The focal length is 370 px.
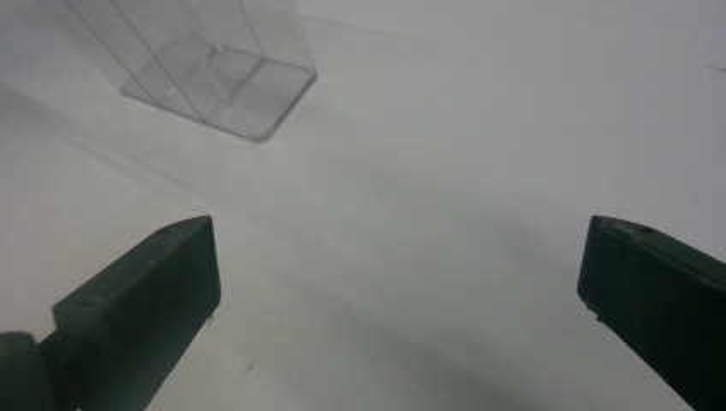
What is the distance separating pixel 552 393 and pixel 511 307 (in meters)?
0.029

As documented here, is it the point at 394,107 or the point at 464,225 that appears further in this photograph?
the point at 394,107

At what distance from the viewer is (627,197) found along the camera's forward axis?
14.6 cm

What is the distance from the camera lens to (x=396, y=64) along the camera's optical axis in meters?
0.212

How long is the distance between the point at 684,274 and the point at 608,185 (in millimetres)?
99

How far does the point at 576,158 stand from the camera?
160mm

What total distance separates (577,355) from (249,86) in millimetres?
205

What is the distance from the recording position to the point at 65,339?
5.3 centimetres

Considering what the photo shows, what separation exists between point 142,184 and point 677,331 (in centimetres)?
22.2

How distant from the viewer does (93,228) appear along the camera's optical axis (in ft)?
0.621

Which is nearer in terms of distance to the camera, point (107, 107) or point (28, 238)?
point (28, 238)

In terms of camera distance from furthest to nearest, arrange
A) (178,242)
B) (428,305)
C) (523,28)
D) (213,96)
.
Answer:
(523,28) > (213,96) > (428,305) > (178,242)

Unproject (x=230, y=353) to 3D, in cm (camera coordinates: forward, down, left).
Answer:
(14.3, 5.8, 5.1)

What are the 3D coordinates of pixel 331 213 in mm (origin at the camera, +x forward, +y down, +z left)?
(168, 4, 14)

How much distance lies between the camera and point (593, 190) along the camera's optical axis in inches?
5.92

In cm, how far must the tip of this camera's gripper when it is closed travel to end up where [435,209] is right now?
5.2

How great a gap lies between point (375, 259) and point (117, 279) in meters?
0.103

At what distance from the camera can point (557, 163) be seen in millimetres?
160

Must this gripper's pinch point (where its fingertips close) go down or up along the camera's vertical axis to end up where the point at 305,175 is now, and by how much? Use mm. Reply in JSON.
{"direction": "up", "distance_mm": 21}

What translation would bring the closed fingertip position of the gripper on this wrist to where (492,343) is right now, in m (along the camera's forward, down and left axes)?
(0.016, 0.042, -0.036)

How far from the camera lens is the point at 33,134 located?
241 mm

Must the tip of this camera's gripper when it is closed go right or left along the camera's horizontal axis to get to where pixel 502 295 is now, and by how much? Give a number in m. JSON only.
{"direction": "right", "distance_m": 0.043}

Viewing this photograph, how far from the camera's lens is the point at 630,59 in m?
0.182

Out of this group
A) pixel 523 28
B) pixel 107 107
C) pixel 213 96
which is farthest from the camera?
pixel 107 107

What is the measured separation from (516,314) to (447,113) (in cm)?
10.1

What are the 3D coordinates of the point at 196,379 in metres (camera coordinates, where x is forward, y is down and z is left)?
(0.141, 0.066, 0.063)
